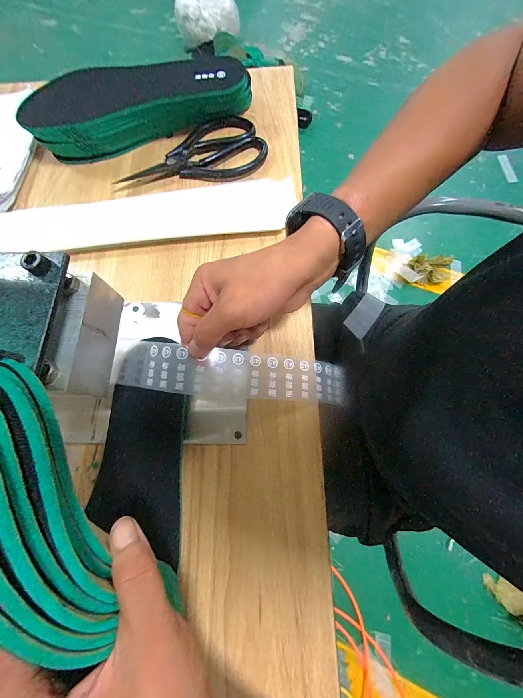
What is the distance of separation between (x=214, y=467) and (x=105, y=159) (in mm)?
412

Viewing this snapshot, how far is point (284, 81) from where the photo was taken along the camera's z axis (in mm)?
383

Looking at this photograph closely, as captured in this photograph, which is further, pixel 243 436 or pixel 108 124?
pixel 108 124

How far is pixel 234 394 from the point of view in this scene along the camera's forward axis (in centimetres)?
22.5

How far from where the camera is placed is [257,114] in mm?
358

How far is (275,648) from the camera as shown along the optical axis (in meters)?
0.20

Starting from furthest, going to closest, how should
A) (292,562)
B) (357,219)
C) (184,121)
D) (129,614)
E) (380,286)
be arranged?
(380,286)
(184,121)
(292,562)
(357,219)
(129,614)

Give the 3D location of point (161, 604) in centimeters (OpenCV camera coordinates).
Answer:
(-4.9, 12.6, 12.9)

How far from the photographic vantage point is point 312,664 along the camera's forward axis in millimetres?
193

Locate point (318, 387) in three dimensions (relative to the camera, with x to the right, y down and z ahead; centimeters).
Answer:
(5.4, 3.7, 25.1)

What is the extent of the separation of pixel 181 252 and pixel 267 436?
0.727 ft

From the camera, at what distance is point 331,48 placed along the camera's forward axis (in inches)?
65.08

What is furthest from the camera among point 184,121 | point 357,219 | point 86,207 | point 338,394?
point 184,121

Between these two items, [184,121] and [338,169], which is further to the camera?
[338,169]

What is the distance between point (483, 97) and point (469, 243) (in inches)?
45.99

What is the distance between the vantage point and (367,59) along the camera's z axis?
1.57 meters

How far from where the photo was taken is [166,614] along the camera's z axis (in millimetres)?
130

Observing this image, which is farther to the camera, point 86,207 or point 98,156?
point 98,156

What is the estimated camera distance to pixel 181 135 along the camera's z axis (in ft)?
1.15

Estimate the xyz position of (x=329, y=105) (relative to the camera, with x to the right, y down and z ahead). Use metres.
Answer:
(0.388, -1.390, 1.496)

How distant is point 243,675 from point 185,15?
276.3 cm

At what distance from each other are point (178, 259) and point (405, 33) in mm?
2471

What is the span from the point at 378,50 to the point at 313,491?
245.4 centimetres
